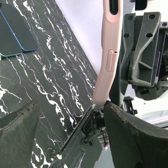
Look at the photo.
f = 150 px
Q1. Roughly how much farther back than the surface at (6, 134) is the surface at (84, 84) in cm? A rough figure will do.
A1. 54 cm

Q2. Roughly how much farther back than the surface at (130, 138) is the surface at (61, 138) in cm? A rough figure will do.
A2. 31 cm

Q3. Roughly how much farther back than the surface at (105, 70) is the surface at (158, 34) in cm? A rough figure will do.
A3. 11 cm

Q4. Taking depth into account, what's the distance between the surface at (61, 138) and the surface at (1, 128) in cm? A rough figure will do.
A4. 34 cm

